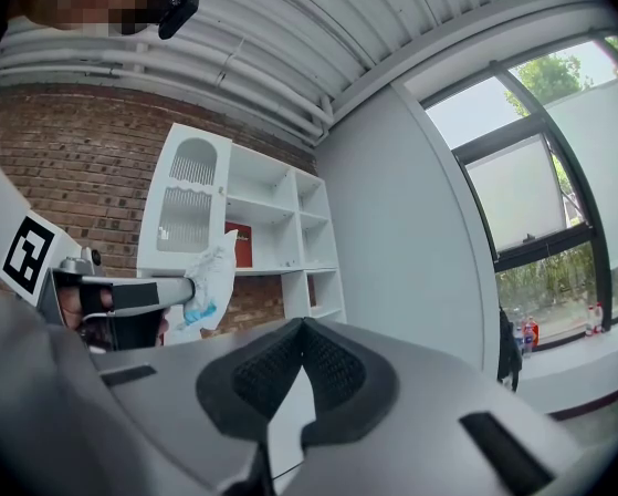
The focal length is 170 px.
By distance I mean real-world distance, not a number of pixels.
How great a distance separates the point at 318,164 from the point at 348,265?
114.4cm

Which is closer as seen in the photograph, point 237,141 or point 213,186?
point 213,186

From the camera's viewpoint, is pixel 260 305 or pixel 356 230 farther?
pixel 356 230

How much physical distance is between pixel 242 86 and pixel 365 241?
1.54m

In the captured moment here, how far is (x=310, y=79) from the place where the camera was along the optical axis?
1.19 meters

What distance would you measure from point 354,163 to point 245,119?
1.09 meters

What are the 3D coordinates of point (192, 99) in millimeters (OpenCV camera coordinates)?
(-953, -1206, 890)

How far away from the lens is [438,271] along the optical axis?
89.5 centimetres

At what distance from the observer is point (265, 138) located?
1.37m

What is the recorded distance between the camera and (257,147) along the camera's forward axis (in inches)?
50.21

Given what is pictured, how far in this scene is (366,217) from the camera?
4.204ft

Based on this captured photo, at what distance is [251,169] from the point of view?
3.166 feet

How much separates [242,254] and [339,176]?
1.17 meters

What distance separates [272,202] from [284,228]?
26.8cm

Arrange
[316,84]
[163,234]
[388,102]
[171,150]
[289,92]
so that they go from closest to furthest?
[163,234], [171,150], [289,92], [388,102], [316,84]

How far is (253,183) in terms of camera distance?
1.07 m

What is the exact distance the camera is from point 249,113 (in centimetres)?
113.5

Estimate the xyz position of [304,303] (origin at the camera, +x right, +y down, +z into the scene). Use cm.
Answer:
(-2.3, 29.9, 87.7)

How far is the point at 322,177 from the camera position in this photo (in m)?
1.67

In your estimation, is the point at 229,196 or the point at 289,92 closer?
the point at 229,196

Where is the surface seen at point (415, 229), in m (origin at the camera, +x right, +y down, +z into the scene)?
(0.712, -0.113, 1.014)

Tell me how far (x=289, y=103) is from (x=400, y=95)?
105.0 cm

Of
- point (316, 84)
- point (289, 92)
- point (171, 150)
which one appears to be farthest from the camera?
point (316, 84)
